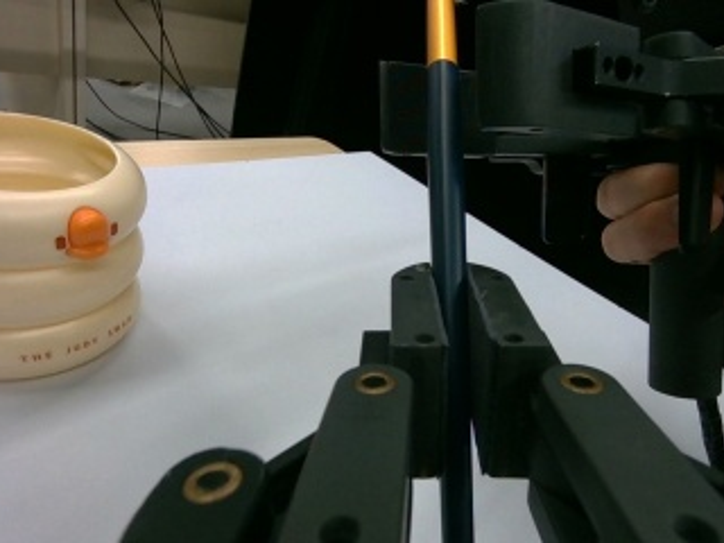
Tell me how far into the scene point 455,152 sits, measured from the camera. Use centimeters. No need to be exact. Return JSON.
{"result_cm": 10}
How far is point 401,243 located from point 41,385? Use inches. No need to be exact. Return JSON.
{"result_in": 12}
